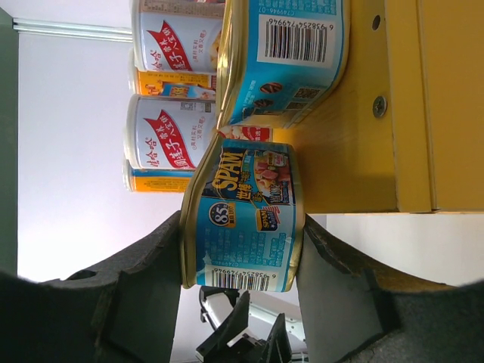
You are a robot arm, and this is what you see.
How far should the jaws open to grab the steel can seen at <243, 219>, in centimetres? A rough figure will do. approx. 5 cm
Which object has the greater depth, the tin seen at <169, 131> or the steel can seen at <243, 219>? the tin
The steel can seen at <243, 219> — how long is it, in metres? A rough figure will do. approx. 0.07 m
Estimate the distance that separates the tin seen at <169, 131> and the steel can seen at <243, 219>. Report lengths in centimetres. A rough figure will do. approx. 15 cm
